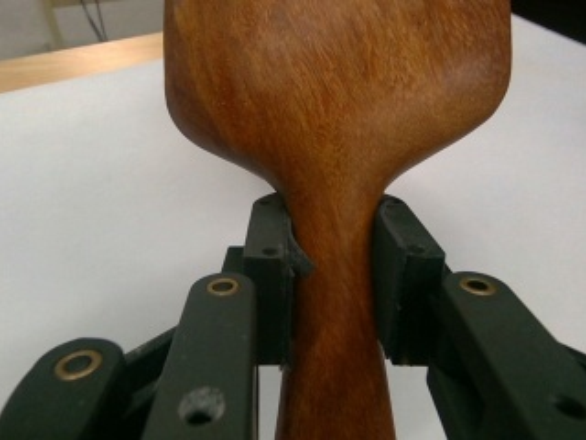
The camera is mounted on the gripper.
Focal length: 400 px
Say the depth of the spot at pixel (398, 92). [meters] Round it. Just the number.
0.08
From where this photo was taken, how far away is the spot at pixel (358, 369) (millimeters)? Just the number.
80
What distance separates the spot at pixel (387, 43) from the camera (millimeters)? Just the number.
81
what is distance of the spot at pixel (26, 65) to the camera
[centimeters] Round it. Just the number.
36
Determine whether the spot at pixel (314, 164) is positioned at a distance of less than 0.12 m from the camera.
Yes.
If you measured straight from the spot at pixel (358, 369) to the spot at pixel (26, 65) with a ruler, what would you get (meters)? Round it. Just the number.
0.42
